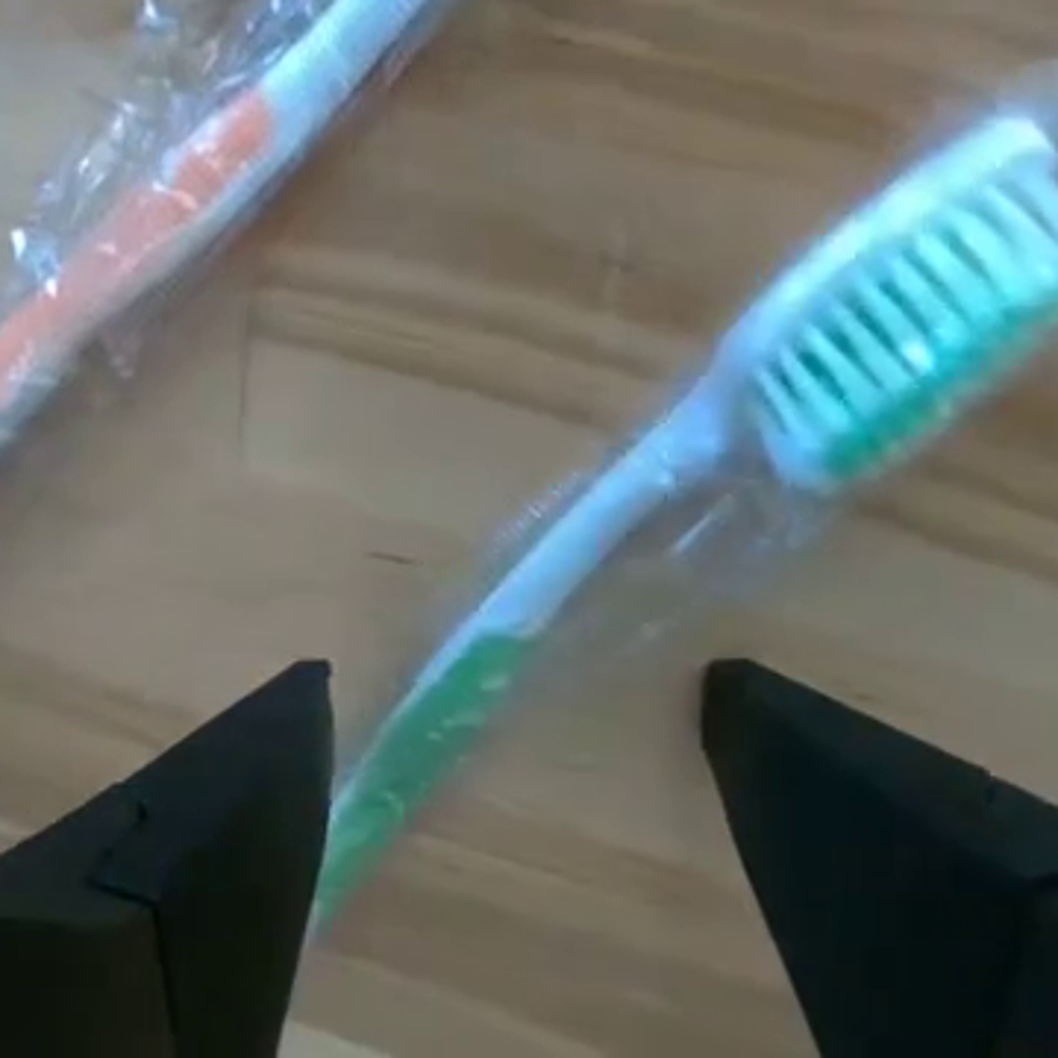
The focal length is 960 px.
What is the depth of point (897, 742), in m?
0.081
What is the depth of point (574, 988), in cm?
11.2
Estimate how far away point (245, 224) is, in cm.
8.8
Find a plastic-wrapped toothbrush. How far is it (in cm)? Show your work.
Pixel: (891, 327)
Endpoints: (721, 338), (847, 493)
Size in the image = √((847 - 721)² + (493 - 338)²) = 200 px
Actual size ≈ 1.8 cm
Distance from the camera = focal length · actual size / size in the image = 960 · 1.8 / 200 = 8.6 cm
